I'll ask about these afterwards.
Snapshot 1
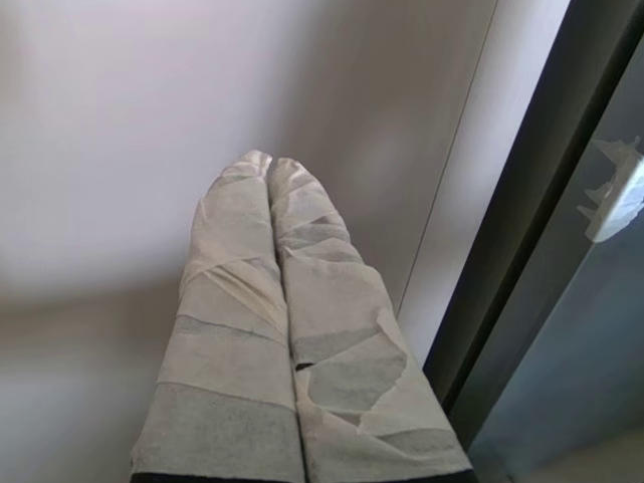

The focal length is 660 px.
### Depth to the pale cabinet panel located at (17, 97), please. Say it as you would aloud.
Three hundred forty-seven millimetres

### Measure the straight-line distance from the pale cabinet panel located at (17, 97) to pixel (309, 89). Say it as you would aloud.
One hundred ninety-one millimetres

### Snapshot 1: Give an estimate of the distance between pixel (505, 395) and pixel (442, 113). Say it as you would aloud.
Three hundred ninety-seven millimetres

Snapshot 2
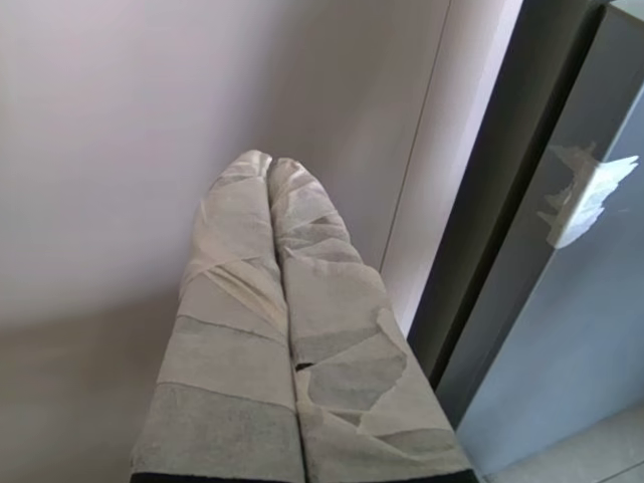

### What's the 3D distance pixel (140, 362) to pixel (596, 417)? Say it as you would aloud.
Eight hundred ten millimetres

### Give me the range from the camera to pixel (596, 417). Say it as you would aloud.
One thousand one hundred eight millimetres

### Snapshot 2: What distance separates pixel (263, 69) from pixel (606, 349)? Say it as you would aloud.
Six hundred thirty-six millimetres

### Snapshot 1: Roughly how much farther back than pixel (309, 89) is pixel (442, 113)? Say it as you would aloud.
Eighty-six millimetres

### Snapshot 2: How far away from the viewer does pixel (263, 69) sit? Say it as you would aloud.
Four hundred eleven millimetres

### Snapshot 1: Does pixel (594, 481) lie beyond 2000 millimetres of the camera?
Nope

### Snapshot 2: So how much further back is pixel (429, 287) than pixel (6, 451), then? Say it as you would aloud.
Two hundred thirty-five millimetres

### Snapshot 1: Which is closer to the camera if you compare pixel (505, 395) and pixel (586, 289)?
Pixel (586, 289)

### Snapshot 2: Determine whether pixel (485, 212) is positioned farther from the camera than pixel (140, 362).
Yep

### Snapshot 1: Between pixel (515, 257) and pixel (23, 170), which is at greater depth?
Pixel (515, 257)

